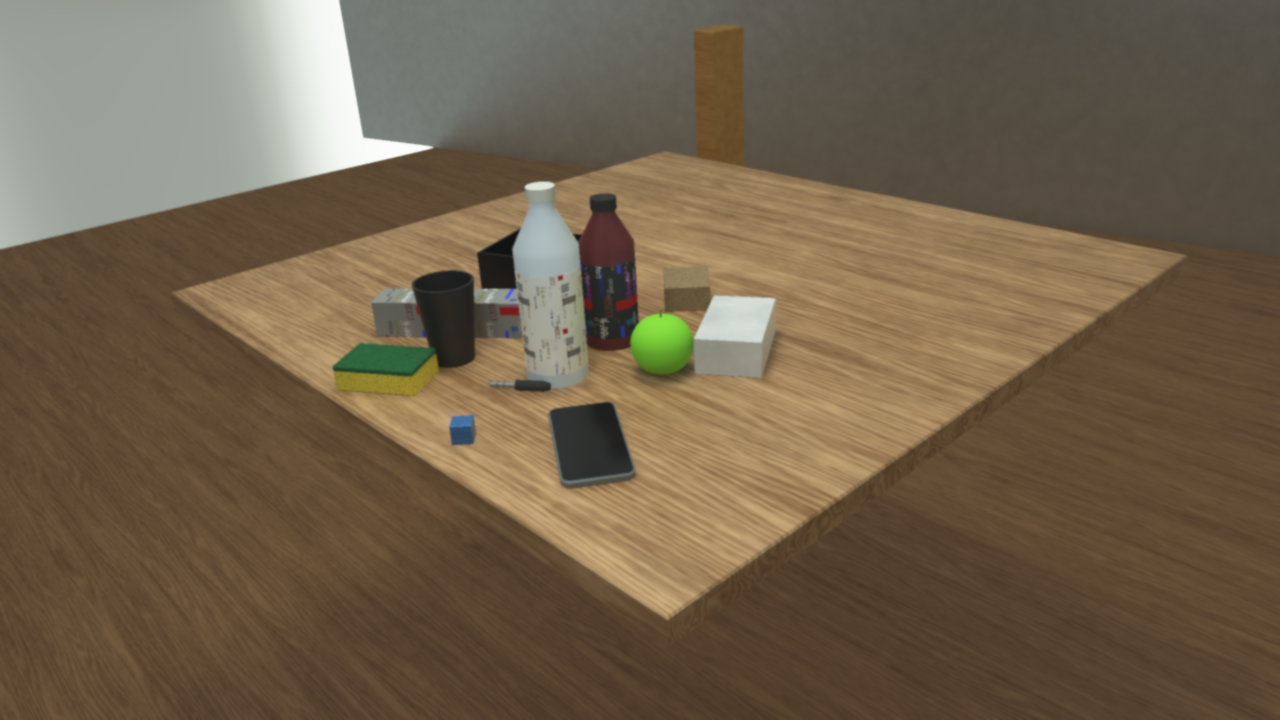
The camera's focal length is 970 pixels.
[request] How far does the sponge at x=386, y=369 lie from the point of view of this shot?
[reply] 1041 millimeters or so.
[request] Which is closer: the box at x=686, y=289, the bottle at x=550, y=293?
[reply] That's the bottle.
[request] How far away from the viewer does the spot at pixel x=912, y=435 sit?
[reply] It's about 922 millimeters away.
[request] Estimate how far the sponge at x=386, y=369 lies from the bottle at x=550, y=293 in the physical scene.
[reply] Around 201 millimeters.
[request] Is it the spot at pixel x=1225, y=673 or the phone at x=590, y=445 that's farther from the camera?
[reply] The spot at pixel x=1225, y=673 is the more distant one.
